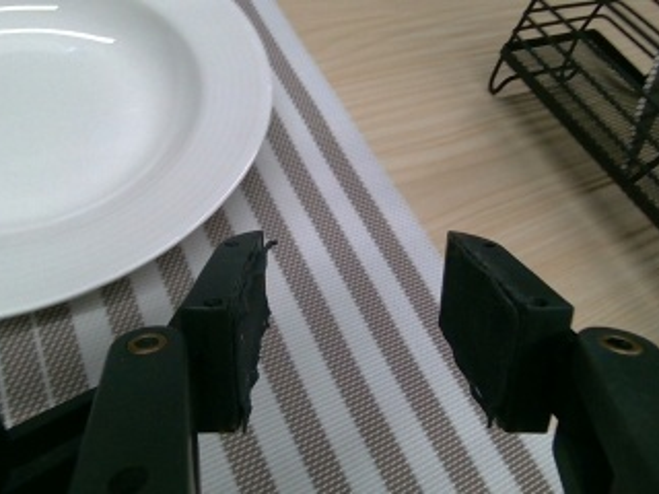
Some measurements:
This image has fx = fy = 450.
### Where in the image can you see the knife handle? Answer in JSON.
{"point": null}

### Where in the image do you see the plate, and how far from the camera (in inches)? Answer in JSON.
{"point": [38, 134], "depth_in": 7}

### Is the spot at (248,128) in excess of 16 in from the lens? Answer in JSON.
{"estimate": false}

